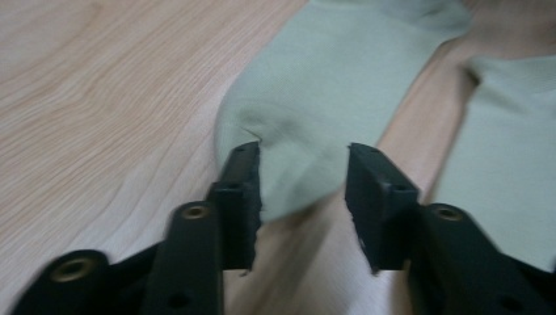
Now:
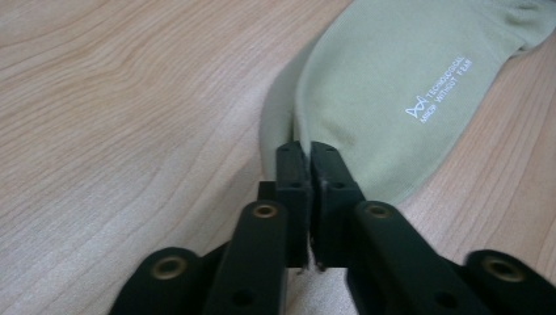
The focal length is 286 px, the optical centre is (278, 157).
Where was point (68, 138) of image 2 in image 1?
[37, 167]
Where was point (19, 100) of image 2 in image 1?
out of view
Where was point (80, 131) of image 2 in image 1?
[47, 160]
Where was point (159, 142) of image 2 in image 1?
[120, 161]
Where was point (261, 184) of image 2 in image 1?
[211, 186]
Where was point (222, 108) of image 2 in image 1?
[178, 123]
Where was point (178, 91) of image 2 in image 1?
[137, 113]
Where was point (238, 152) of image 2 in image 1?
[194, 162]
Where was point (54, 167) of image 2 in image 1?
[24, 194]
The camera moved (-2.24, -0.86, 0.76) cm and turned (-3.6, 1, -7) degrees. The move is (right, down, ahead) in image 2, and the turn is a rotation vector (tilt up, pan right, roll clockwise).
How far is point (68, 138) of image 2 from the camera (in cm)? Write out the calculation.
Same point in image 1: (37, 167)
Lens distortion: small
Without the rotation = (37, 167) rotated by (3.6, -1, 7) degrees = (29, 119)
Shift in x = 29 - 68 = -39 px
Pixels from centre = 29 - 278 = -249 px
Depth = (focal length · move right - pixels from centre · move ahead) / shift = (286 · (-2.24) - (-249) · 0.76) / (-39) = (-640.64 - (-189.24)) / (-39) = -451.4 / (-39) = 11.6 cm
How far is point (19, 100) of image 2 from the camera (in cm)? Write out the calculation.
Same point in image 1: out of view, so can't triangulate
Estimated depth ≈ 11.5 cm
